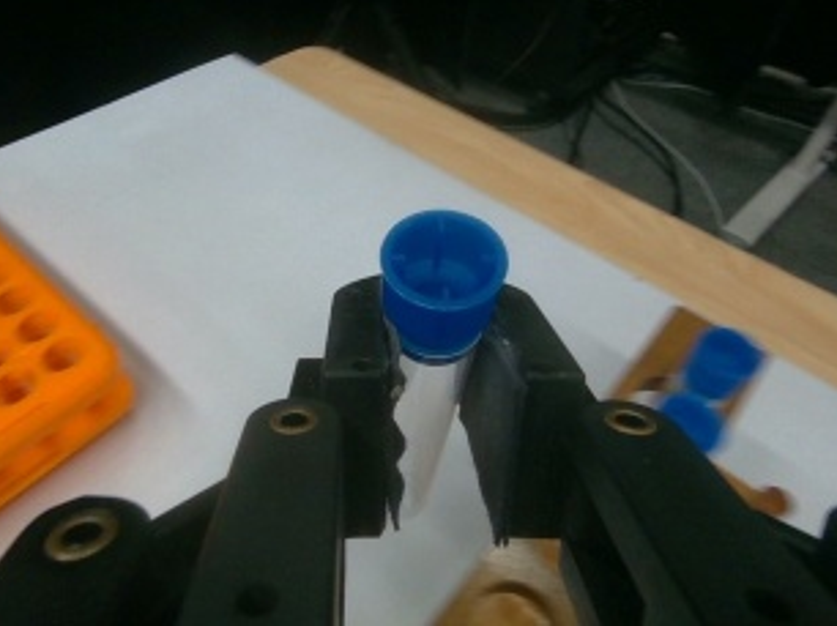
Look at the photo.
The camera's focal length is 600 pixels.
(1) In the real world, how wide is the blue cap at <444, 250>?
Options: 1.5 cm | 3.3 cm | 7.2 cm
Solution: 1.5 cm
